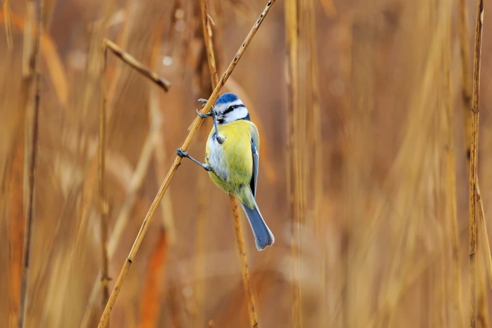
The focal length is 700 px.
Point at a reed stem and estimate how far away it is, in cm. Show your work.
Position in the image: (103, 183)
Opposite edges: (103, 43), (103, 305)
Apparent size = 305 - 43 = 262 px
Physical size ≈ 18.4 cm
Distance = focal length × physical size / apparent size = 700 × 18.4 / 262 = 49.2 cm
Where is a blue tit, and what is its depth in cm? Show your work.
Position in the image: (235, 159)
Opposite edges: (219, 97), (259, 250)
Apparent size = √((259 - 219)² + (250 - 97)²) = 158 px
Physical size ≈ 12.3 cm
Distance = focal length × physical size / apparent size = 700 × 12.3 / 158 = 54.5 cm
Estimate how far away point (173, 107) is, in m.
0.74
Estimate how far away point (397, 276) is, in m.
0.57
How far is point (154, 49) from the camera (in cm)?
54.0
